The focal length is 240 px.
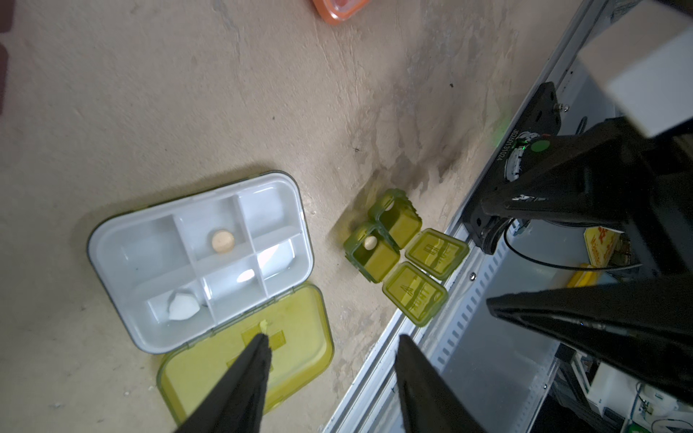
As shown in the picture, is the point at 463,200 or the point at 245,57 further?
the point at 463,200

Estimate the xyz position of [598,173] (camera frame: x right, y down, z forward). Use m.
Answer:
(0.170, -0.022, 0.156)

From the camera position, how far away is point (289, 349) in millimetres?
164

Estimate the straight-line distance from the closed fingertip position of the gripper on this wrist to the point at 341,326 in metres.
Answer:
0.101

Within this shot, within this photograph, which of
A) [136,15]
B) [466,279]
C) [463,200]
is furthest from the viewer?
[466,279]

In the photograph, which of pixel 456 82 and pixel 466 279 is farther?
pixel 466 279

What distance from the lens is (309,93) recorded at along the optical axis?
14.3 cm

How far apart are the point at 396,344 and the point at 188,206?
207mm

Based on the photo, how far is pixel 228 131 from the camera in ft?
0.402

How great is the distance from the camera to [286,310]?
157 mm

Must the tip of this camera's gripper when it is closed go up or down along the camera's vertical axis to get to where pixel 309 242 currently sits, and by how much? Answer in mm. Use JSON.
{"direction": "up", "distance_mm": 32}

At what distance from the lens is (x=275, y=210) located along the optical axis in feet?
0.449

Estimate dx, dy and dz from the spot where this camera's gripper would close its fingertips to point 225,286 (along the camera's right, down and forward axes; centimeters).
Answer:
(-6.1, -1.1, 4.0)

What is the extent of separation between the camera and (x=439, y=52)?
19.4 centimetres

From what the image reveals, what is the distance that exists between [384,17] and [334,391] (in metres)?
0.264

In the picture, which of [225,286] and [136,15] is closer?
[136,15]

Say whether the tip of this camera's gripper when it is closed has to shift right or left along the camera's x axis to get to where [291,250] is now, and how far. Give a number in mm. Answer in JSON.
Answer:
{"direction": "left", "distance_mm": 27}

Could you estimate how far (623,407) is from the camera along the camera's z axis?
636mm

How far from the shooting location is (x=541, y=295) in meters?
0.133

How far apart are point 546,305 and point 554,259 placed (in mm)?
374

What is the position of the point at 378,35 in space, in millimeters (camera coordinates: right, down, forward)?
(29, -110, 162)

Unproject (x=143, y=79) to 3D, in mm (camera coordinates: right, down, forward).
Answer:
(-81, -52, 102)

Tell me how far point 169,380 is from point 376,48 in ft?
0.731

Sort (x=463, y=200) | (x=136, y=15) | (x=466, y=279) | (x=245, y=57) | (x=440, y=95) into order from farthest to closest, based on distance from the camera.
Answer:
(x=466, y=279)
(x=463, y=200)
(x=440, y=95)
(x=245, y=57)
(x=136, y=15)

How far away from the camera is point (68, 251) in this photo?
0.100 metres

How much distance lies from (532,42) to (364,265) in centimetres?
30.3

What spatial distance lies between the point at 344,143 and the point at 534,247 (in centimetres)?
35.5
